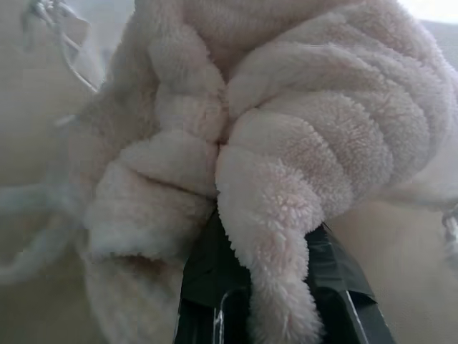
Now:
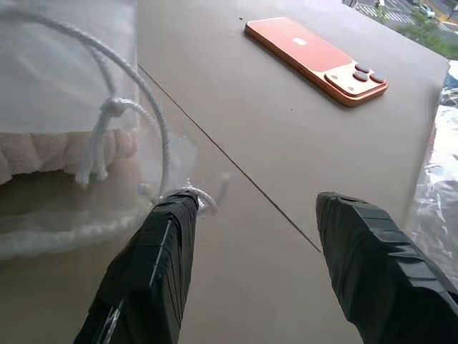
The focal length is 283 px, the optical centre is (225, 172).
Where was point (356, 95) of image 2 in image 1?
out of view
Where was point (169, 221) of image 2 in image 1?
on the gripper
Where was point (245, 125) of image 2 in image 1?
out of view
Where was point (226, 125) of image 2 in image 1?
out of view
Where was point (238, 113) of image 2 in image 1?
out of view
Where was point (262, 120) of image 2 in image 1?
out of view
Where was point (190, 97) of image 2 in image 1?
out of view
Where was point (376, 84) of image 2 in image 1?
out of view
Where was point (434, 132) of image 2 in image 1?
out of view
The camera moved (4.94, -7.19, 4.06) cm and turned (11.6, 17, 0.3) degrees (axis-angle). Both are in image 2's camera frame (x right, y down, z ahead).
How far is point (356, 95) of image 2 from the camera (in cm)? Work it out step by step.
Match in image 1: out of view, so can't triangulate
Depth by eye ≈ 25.6 cm
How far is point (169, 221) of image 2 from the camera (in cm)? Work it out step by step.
Match in image 1: it moves with the camera, so can't triangulate
Depth by eye ≈ 7.1 cm
